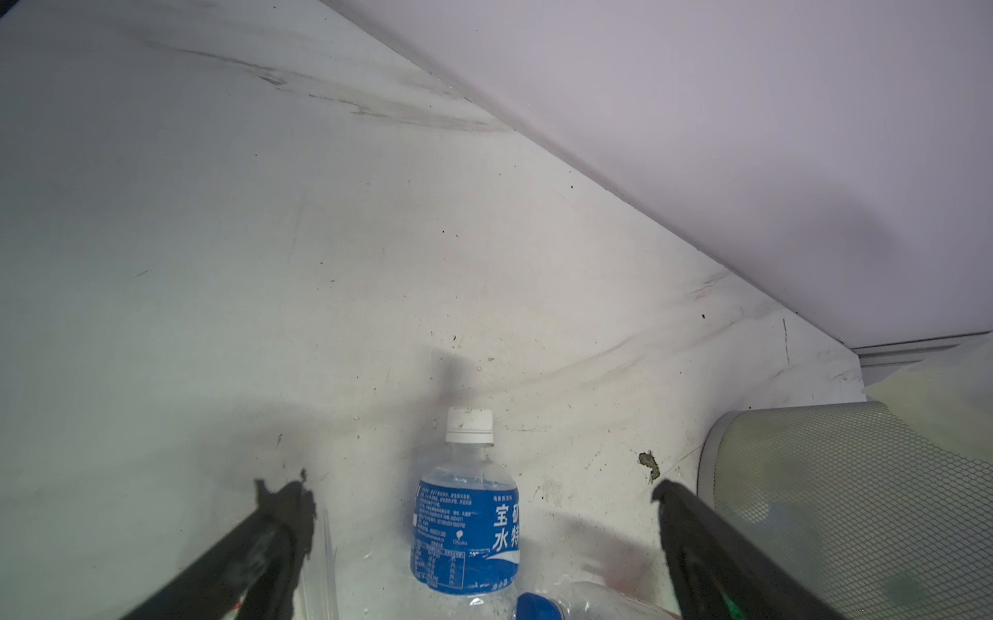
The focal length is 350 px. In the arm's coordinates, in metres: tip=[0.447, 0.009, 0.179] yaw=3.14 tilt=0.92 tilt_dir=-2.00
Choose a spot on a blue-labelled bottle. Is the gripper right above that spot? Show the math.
Blue-labelled bottle: pixel (468, 530)
Spot straight below the gripper: (375, 465)
Error right in the image ≈ 0.040 m
Error up in the image ≈ -0.028 m
Image right, in the arm's axes = (cos(yaw), sin(yaw)) = (cos(3.14), sin(3.14)) = (-1.000, 0.002)
Image up, in the arm's axes = (-sin(yaw), cos(yaw)) = (-0.002, -1.000)
Move = error right · image right + error up · image up = 0.040 · (-1.000, 0.002) + (-0.028) · (-0.002, -1.000) = (-0.040, 0.028) m
Target = tip + move = (0.447, 0.009) + (-0.040, 0.028) = (0.407, 0.037) m
Length of the move = √((-0.040)² + 0.028²) = 0.049 m
Lined up (within 0.02 m)? 0.049 ≥ 0.02, so no
